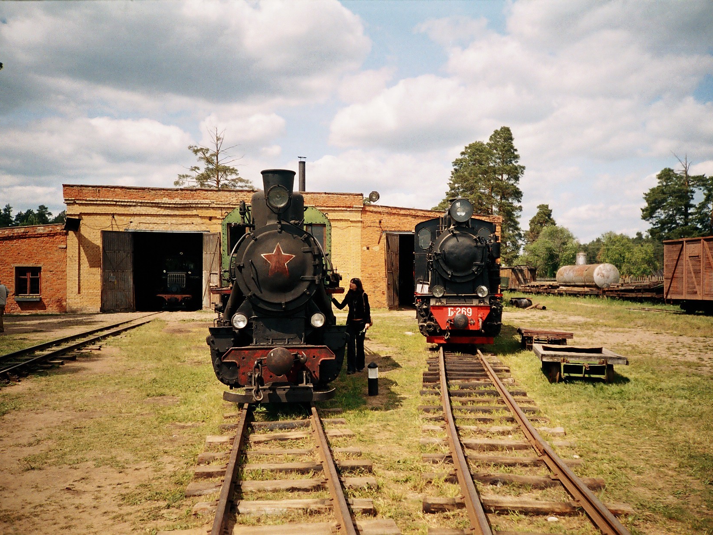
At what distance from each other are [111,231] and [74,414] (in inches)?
678

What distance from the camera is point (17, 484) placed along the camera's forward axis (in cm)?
448

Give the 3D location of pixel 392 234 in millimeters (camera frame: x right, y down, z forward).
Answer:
(1736, -1604, 23708)

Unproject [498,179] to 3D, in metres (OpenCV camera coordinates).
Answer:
(13.27, -8.19, 45.60)

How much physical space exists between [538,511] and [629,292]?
26754 millimetres

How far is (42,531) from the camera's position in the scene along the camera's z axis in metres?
3.64

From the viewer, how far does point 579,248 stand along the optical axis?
78347 mm

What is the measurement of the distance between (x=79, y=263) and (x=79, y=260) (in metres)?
0.13

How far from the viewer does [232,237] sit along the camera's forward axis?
7.92m

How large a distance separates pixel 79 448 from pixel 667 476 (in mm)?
6105

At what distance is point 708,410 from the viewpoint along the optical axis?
679cm

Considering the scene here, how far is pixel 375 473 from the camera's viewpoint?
4571mm

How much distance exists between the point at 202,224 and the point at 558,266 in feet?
147

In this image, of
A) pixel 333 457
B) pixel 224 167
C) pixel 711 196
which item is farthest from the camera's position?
pixel 711 196

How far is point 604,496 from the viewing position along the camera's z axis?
4.13 meters

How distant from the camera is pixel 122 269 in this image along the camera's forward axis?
22174 mm

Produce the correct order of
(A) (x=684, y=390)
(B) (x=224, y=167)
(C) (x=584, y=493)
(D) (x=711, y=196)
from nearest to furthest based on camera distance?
(C) (x=584, y=493), (A) (x=684, y=390), (B) (x=224, y=167), (D) (x=711, y=196)

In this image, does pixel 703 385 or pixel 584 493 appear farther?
pixel 703 385

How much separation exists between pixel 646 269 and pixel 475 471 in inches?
2376

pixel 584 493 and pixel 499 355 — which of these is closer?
pixel 584 493

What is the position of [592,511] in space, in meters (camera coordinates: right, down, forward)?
(1.80, 1.86, 3.72)

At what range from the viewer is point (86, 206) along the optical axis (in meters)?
21.9
